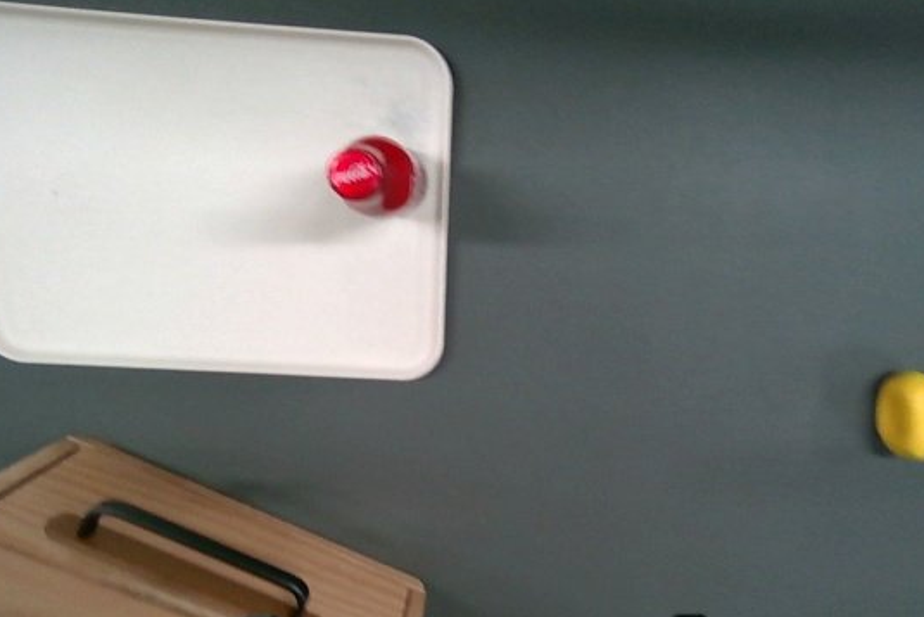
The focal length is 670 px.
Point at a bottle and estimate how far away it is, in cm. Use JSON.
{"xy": [373, 173], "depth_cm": 36.1}
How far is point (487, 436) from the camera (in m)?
0.602
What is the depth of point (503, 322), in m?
0.571
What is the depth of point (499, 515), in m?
0.626
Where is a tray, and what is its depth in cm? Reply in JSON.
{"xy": [151, 218], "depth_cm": 52.9}
